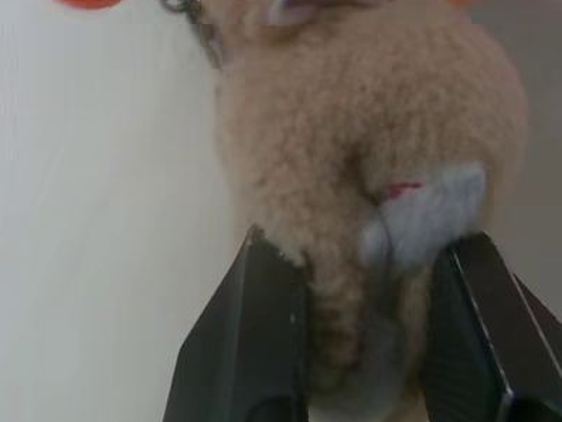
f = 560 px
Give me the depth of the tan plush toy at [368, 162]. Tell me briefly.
The depth is 3 inches.
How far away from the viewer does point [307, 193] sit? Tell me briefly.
Around 3 inches.
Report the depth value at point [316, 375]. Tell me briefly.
Around 3 inches.
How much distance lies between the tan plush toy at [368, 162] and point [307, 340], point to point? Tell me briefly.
I'd say 1 inch.
